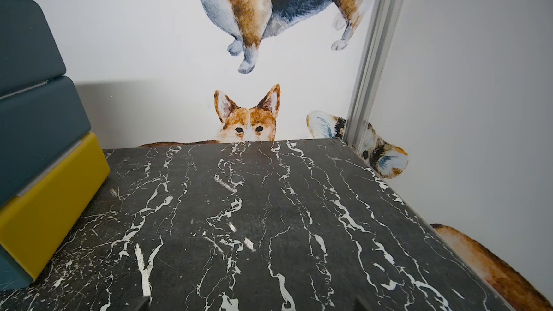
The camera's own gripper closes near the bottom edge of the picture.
The separation between the fingertips and the yellow strip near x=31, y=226 measures 0.258 m.
